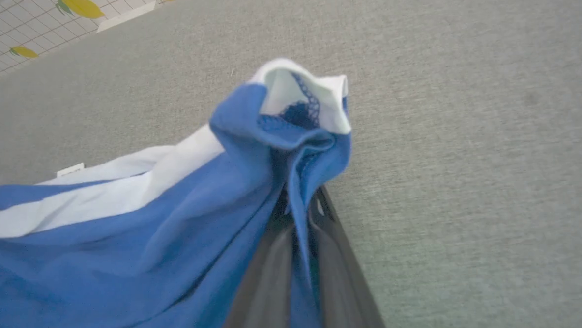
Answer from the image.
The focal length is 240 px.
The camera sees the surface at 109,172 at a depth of 16.1cm.
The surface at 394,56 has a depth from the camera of 15.5cm.
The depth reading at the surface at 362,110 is 14.6cm.
